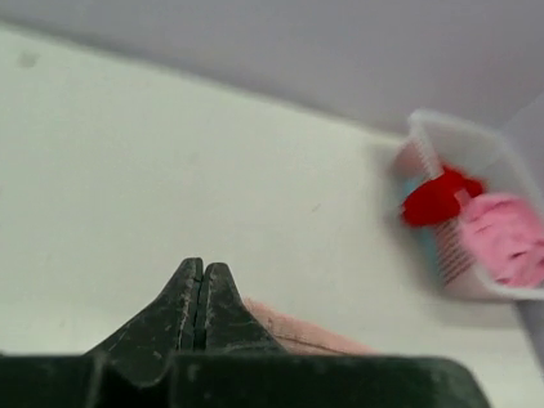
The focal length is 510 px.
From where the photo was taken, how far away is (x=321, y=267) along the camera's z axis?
736mm

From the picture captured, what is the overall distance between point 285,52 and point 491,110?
455 mm

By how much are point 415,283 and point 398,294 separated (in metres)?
0.048

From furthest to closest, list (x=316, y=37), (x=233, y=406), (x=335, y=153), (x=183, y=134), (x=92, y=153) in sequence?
(x=335, y=153)
(x=316, y=37)
(x=183, y=134)
(x=92, y=153)
(x=233, y=406)

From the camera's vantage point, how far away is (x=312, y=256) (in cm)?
73.9

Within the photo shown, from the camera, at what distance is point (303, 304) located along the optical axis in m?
0.681

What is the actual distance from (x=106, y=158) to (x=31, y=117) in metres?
0.107

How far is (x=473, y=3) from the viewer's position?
0.806 meters

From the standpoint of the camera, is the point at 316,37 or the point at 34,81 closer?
the point at 34,81

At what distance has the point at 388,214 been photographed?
88.3 centimetres

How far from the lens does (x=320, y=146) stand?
89.2 cm

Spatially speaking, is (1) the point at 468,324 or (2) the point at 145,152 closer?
(2) the point at 145,152

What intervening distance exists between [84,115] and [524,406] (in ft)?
2.537

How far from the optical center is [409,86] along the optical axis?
0.935m

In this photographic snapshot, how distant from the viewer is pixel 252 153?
0.794 m

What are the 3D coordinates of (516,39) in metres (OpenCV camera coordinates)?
(0.404, -0.274, 0.882)

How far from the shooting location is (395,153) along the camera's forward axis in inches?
39.18

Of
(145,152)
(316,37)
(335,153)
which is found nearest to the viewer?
(145,152)

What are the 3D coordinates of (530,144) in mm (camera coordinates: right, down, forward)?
(485, -111, 1000)

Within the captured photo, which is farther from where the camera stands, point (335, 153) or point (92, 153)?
point (335, 153)

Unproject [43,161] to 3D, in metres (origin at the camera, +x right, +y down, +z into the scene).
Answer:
(-0.281, -0.053, 0.599)

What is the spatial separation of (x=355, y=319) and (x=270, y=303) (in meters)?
0.135

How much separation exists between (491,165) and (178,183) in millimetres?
651
